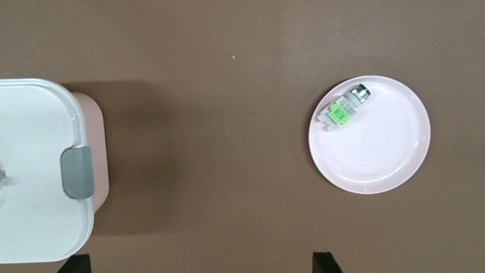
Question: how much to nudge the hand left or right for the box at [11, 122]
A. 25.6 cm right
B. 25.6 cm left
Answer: B

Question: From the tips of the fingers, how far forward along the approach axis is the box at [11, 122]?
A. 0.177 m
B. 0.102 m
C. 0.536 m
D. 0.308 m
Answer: D

